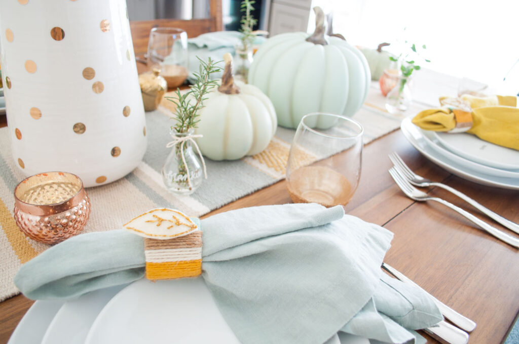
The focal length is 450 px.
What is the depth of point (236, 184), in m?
0.603
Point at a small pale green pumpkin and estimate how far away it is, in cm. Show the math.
Location: (235, 119)
Edges: (227, 159), (229, 54)
Size in the image = sqrt((229 - 227)**2 + (159 - 54)**2) = 105 px
Real size ~ 14.8 cm
Distance = focal length * real size / size in the image = 450 * 14.8 / 105 = 63.4 cm
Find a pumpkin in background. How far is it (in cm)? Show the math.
Location: (310, 74)
Edges: (251, 67), (369, 82)
Size in the image = sqrt((369 - 251)**2 + (82 - 67)**2) = 119 px
Real size ~ 19.9 cm
Distance = focal length * real size / size in the image = 450 * 19.9 / 119 = 75.3 cm
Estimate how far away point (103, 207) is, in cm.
52.8
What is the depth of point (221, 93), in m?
0.640
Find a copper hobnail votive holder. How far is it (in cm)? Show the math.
Location: (51, 207)
Edges: (14, 211), (89, 202)
Size in the image = sqrt((89 - 14)**2 + (211 - 202)**2) = 76 px
Real size ~ 7.5 cm
Distance = focal length * real size / size in the image = 450 * 7.5 / 76 = 44.4 cm
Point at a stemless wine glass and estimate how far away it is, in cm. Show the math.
Location: (325, 160)
Edges: (316, 202), (335, 114)
Size in the image = sqrt((335 - 316)**2 + (202 - 114)**2) = 90 px
Real size ~ 10.9 cm
Distance = focal length * real size / size in the image = 450 * 10.9 / 90 = 54.5 cm
